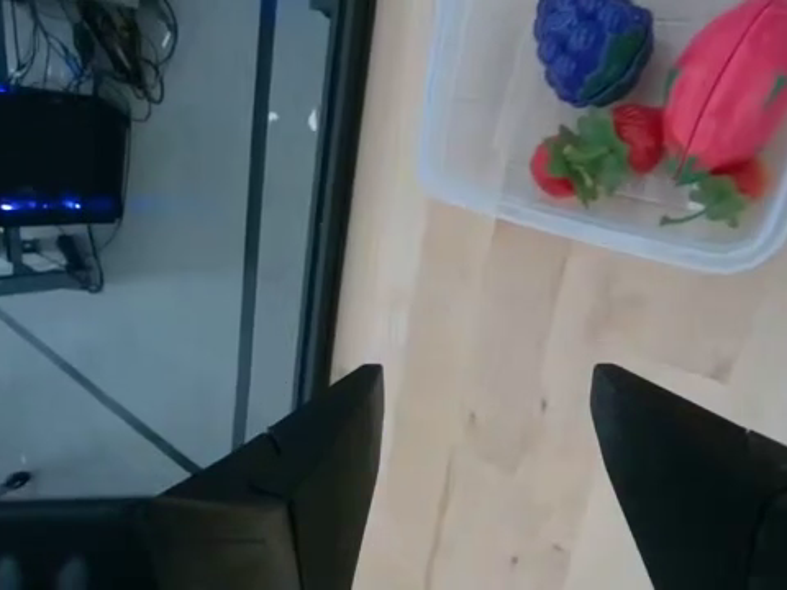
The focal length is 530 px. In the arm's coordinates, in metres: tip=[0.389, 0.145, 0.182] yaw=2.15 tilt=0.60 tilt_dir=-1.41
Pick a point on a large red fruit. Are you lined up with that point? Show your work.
Large red fruit: pixel (736, 72)
Going straight down, the gripper lands at: (663, 300)
Gap right in the image ~ 0.032 m
Gap up in the image ~ 0.093 m
Image right, in the arm's axes = (cos(yaw), sin(yaw)) = (cos(2.15), sin(2.15)) = (-0.547, 0.837)
Image up, in the arm's axes = (-sin(yaw), cos(yaw)) = (-0.837, -0.547)
Move = gap right * image right + gap up * image up = 0.032 * (-0.547, 0.837) + 0.093 * (-0.837, -0.547) = (-0.095, -0.024) m
Target = tip + move = (0.389, 0.145) + (-0.095, -0.024) = (0.294, 0.121) m
Length of the move = sqrt((-0.095)**2 + (-0.024)**2) = 0.098 m
Lined up (within 0.02 m)? 0.098 >= 0.02, so no
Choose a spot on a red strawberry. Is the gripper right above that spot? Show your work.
Red strawberry: pixel (638, 120)
Going straight down, the gripper lands at: (663, 300)
Gap right in the image ~ -0.007 m
Gap up in the image ~ 0.082 m
Image right, in the arm's axes = (cos(yaw), sin(yaw)) = (cos(2.15), sin(2.15)) = (-0.547, 0.837)
Image up, in the arm's axes = (-sin(yaw), cos(yaw)) = (-0.837, -0.547)
Move = gap right * image right + gap up * image up = -0.007 * (-0.547, 0.837) + 0.082 * (-0.837, -0.547) = (-0.065, -0.051) m
Target = tip + move = (0.389, 0.145) + (-0.065, -0.051) = (0.324, 0.094) m
Length of the move = sqrt((-0.065)**2 + (-0.051)**2) = 0.083 m
Lined up (within 0.02 m)? 0.083 >= 0.02, so no
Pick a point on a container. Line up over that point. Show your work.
Container: pixel (495, 108)
Going straight down, the gripper lands at: (663, 300)
Gap right in the image ~ -0.090 m
Gap up in the image ~ 0.103 m
Image right, in the arm's axes = (cos(yaw), sin(yaw)) = (cos(2.15), sin(2.15)) = (-0.547, 0.837)
Image up, in the arm's axes = (-sin(yaw), cos(yaw)) = (-0.837, -0.547)
Move = gap right * image right + gap up * image up = -0.090 * (-0.547, 0.837) + 0.103 * (-0.837, -0.547) = (-0.037, -0.132) m
Target = tip + move = (0.389, 0.145) + (-0.037, -0.132) = (0.352, 0.013) m
Length of the move = sqrt((-0.037)**2 + (-0.132)**2) = 0.137 m
Lined up already (within 0.02 m)? 0.137 >= 0.02, so no
